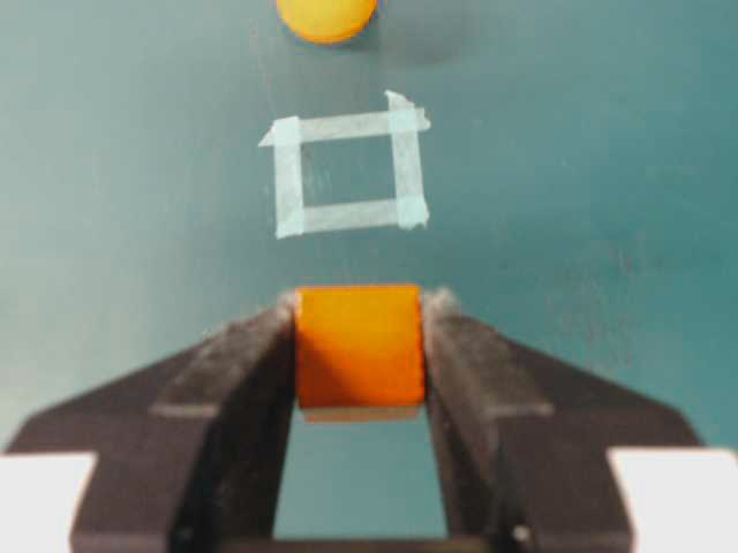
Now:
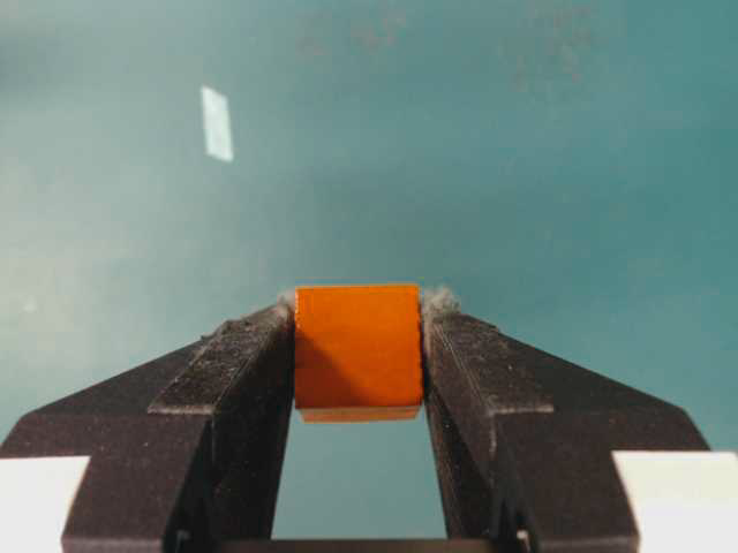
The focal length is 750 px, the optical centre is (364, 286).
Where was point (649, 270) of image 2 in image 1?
out of view
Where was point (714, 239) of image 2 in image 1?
out of view
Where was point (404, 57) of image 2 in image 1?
hidden
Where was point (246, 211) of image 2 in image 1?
out of view
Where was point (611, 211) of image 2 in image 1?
out of view
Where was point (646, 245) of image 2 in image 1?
out of view
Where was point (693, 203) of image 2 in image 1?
out of view
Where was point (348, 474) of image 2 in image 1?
out of view
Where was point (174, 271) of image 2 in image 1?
out of view
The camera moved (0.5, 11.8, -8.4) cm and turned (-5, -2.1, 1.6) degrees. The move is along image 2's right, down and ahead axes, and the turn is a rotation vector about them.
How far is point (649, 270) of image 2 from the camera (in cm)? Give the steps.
In image 1: out of view, so can't triangulate
Depth by eye ~ 31.8 cm
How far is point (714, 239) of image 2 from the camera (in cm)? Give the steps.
In image 1: out of view, so can't triangulate
Depth by eye ~ 32.0 cm
